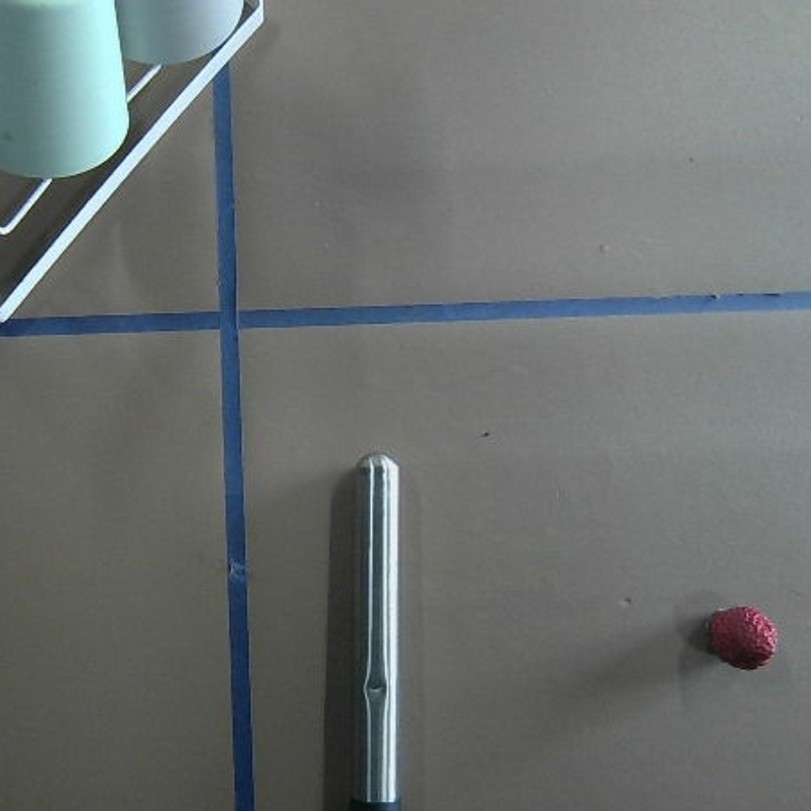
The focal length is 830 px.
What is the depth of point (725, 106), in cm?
46.2
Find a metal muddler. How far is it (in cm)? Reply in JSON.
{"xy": [376, 806], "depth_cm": 40.8}
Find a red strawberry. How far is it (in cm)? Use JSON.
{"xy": [742, 636], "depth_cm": 41.5}
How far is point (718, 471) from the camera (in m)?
0.45
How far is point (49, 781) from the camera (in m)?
0.43
